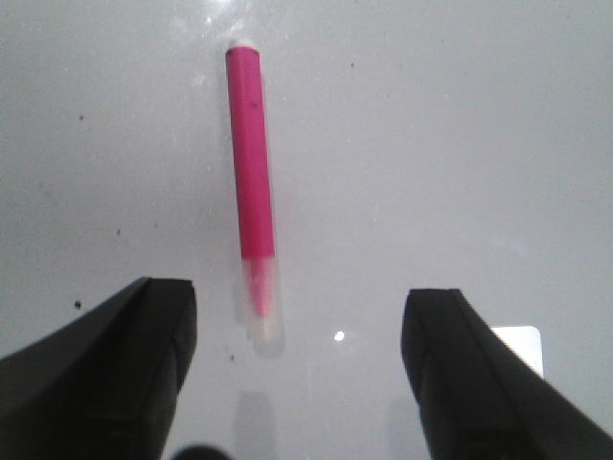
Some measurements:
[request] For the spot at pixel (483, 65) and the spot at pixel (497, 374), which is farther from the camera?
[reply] the spot at pixel (483, 65)
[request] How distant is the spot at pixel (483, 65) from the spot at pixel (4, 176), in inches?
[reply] 9.3 inches
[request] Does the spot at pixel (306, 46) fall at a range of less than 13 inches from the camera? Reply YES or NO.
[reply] YES
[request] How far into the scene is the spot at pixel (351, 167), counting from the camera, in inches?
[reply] 9.0 inches
